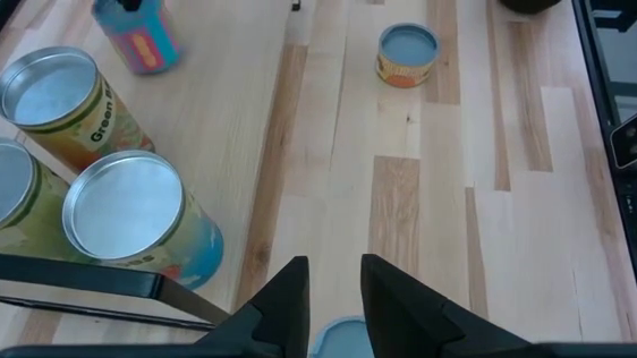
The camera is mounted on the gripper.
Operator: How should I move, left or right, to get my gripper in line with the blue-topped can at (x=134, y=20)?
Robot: Left.
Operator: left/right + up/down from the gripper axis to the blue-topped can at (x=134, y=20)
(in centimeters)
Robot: Left 15.7 centimeters, up 10.1 centimeters.
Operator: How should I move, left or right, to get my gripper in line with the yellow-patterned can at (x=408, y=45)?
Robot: Right.
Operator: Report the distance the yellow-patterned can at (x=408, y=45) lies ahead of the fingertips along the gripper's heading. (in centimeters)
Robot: 34.3 centimeters.
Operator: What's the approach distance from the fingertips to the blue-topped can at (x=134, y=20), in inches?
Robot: 10.2 inches.
